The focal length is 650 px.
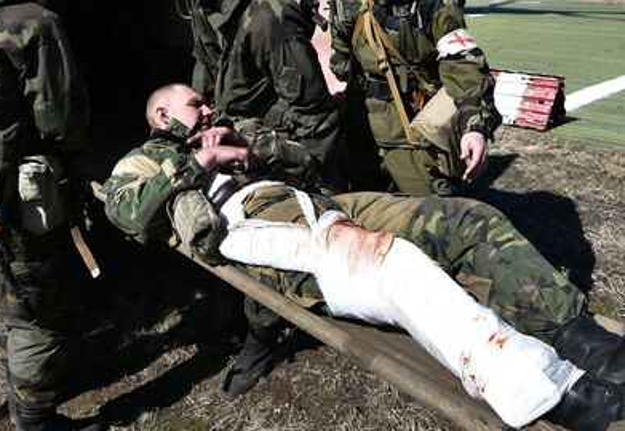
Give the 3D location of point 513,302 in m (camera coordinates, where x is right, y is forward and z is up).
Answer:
(0.77, 2.46, -0.32)

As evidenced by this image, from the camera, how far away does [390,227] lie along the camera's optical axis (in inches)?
115

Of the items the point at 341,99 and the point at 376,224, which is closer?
the point at 376,224

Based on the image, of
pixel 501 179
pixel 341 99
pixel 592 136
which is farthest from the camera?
pixel 592 136

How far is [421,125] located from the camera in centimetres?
351

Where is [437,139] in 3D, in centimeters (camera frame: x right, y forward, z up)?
(69, 348, 42)

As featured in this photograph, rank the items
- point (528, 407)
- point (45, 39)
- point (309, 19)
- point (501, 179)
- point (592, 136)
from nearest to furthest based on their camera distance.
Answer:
1. point (528, 407)
2. point (45, 39)
3. point (309, 19)
4. point (501, 179)
5. point (592, 136)

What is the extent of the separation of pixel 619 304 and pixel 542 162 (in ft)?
8.80

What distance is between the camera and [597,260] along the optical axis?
4.40 metres

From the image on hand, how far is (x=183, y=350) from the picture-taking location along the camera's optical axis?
153 inches

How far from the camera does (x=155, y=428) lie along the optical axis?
3273mm

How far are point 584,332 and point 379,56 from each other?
6.73 ft

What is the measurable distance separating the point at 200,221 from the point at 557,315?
143 cm

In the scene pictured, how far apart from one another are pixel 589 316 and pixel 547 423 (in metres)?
0.58

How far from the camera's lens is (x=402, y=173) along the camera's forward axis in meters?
3.89

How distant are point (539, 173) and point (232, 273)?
419 centimetres

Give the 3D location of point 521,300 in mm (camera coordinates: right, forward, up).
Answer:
(789, 2439, -315)

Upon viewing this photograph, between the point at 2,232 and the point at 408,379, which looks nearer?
the point at 408,379

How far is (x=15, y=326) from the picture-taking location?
307 centimetres

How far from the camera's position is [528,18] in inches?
708

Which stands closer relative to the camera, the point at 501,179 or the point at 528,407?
the point at 528,407

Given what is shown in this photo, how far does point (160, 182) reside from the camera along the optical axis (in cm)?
277

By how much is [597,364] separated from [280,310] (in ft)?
3.64
